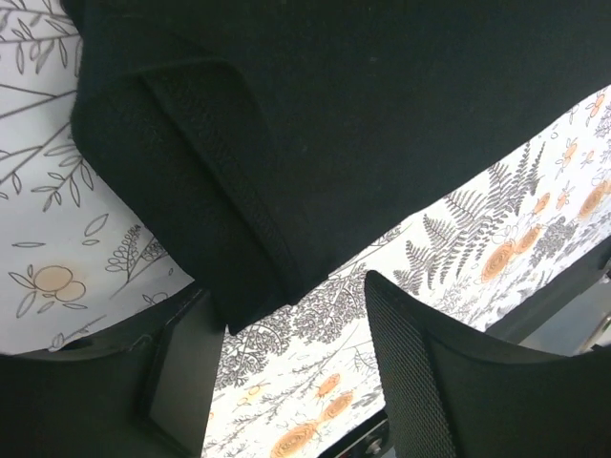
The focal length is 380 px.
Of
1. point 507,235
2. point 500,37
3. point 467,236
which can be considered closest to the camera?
point 500,37

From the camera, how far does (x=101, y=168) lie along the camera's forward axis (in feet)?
0.337

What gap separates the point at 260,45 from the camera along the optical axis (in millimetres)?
109

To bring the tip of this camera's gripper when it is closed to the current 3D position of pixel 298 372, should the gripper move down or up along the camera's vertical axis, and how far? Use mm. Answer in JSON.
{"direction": "down", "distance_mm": 67}

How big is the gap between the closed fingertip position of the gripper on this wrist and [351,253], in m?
0.047

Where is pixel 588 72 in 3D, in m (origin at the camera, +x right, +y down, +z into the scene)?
(0.169, -0.093, 0.215)

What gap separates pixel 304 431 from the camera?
275 mm

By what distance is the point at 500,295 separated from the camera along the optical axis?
35.9 centimetres

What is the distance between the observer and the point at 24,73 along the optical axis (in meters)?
0.087

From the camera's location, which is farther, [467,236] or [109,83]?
[467,236]

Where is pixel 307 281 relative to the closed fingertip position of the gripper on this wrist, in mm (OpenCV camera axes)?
(6, 3, 16)

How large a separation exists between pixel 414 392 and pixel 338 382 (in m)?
0.191

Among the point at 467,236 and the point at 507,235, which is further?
the point at 507,235

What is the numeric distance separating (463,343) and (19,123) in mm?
114

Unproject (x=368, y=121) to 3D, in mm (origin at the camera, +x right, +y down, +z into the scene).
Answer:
(27, -43, 147)

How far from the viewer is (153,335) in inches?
3.19

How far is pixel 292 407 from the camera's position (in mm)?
245

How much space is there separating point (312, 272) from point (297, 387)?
0.105 metres

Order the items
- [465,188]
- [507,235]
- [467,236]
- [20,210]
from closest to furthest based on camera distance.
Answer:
[20,210]
[465,188]
[467,236]
[507,235]

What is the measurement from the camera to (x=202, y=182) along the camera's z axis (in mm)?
115

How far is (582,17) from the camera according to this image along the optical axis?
0.188m

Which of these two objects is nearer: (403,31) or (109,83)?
(109,83)

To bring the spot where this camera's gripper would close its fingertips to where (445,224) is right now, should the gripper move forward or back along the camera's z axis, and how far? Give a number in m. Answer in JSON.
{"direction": "forward", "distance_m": 0.080}

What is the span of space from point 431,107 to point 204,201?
0.107 m

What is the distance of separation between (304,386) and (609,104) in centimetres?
29.6

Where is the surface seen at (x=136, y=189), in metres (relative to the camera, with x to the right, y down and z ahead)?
(-0.047, -0.012, 0.108)
